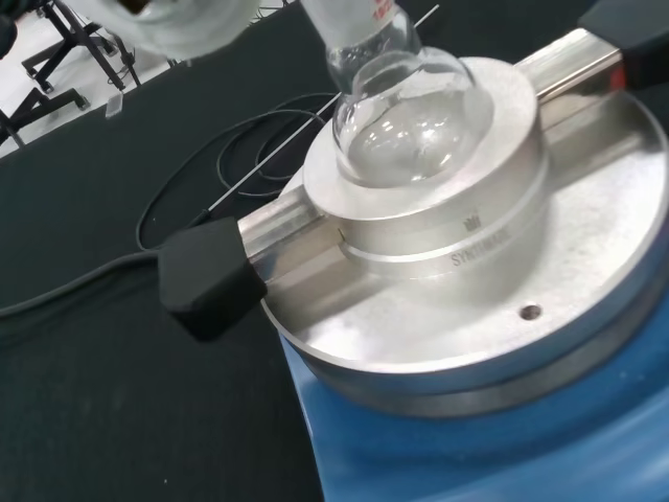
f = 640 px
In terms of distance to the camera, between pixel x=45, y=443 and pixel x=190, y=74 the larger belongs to pixel x=190, y=74.
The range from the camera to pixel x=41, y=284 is 46.3 cm.
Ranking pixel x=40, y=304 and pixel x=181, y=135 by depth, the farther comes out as pixel x=181, y=135.
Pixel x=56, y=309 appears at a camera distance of 43.3 cm.
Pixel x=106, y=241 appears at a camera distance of 47.3 cm.
